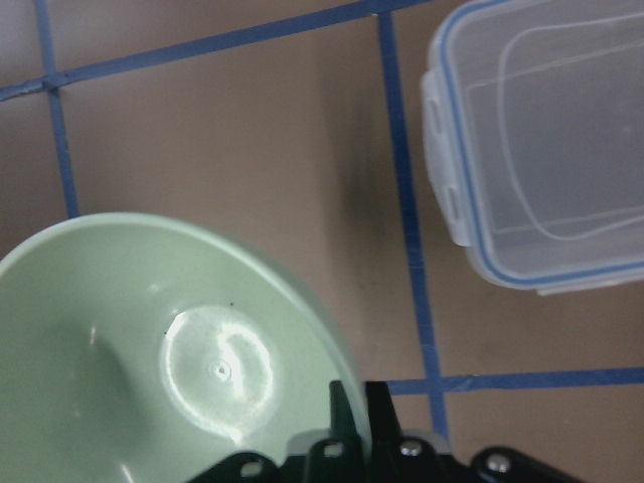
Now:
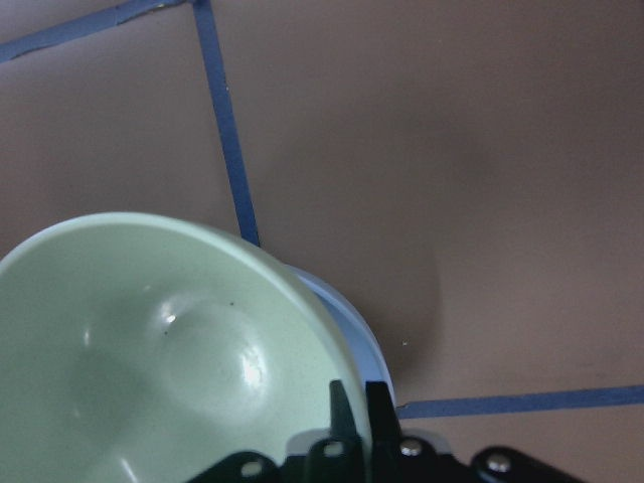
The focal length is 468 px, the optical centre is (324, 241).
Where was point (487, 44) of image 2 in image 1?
[232, 133]
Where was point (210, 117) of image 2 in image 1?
[56, 170]
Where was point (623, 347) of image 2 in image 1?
hidden
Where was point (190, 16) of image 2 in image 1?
[45, 100]
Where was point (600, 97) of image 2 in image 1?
[303, 173]
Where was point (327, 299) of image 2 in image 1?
hidden
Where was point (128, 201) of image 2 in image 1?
out of view
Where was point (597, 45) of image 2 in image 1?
[300, 138]
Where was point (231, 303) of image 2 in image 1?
moved
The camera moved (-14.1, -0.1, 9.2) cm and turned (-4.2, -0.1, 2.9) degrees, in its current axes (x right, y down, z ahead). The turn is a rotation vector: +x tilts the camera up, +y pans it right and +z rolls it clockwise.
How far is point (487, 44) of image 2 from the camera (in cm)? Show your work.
Match in image 1: (232, 133)
Lens distortion: small
Without the rotation = (232, 133) rotated by (4.2, 0.1, -2.9) degrees = (225, 101)
Parallax in x = 225 − 487 = -262 px
Pixels from centre = 225 − 324 = -99 px
Depth = (focal length × move right − pixels from centre × move ahead) / parallax = (468 × (-14.1) − (-99) × 9.2) / (-262) = (-6598.8 − (-910.8)) / (-262) = -5688 / (-262) = 21.7 cm
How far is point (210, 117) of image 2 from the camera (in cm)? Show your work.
Match in image 1: (56, 170)
Lens distortion: small
Without the rotation = (56, 170) rotated by (4.2, 0.1, -2.9) degrees = (49, 148)
Parallax in x = 49 − 210 = -161 px
Pixels from centre = 49 − 324 = -275 px
Depth = (focal length × move right − pixels from centre × move ahead) / parallax = (468 × (-14.1) − (-275) × 9.2) / (-161) = (-6598.8 − (-2530)) / (-161) = -4068.8 / (-161) = 25.3 cm
